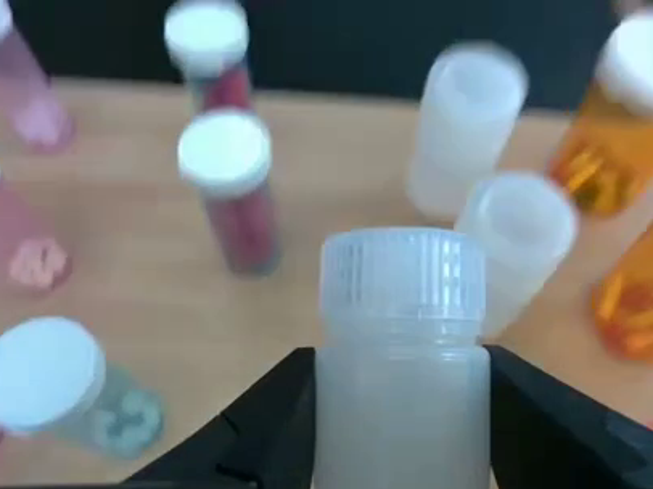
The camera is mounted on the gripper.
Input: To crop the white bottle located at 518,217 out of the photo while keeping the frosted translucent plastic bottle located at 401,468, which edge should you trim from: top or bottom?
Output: Top
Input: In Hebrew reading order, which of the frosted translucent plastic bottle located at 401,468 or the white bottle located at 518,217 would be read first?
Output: The white bottle
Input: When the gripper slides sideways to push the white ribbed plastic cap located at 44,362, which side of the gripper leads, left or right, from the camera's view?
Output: Left
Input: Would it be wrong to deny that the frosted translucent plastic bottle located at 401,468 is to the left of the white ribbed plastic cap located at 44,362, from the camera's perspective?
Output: No
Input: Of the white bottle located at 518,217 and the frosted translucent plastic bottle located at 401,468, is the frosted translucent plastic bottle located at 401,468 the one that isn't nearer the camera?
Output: No
